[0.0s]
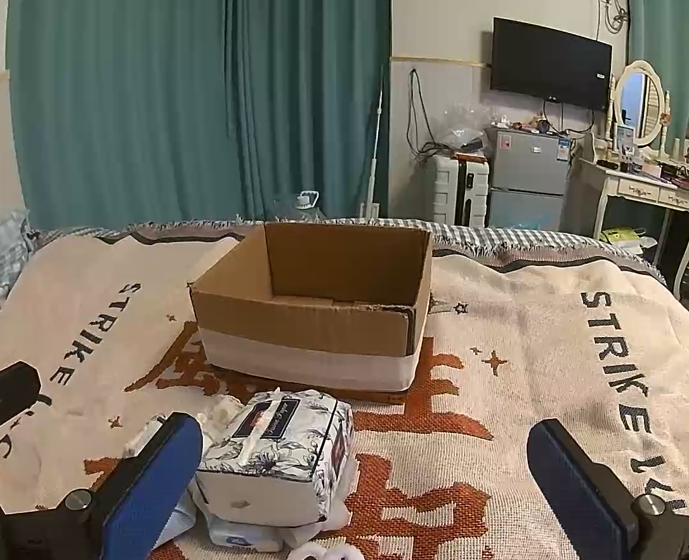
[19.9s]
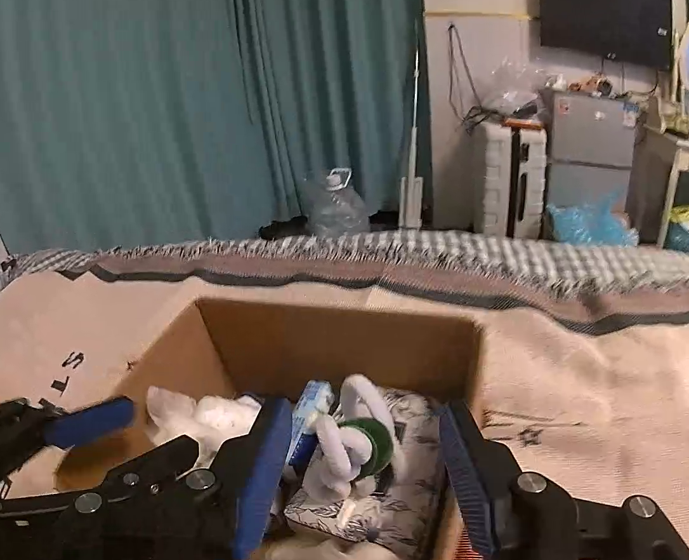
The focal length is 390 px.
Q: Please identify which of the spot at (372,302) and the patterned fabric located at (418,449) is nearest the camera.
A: The patterned fabric located at (418,449).
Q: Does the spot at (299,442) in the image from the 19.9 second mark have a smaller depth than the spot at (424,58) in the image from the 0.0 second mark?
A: Yes.
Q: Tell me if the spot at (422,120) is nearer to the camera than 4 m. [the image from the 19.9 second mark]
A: Yes.
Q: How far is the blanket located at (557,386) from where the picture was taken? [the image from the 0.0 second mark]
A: 0.36 m.
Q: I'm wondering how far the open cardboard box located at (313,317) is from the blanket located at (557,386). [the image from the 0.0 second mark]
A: 0.27 m.
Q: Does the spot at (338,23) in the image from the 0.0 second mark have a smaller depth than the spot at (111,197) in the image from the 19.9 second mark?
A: No.
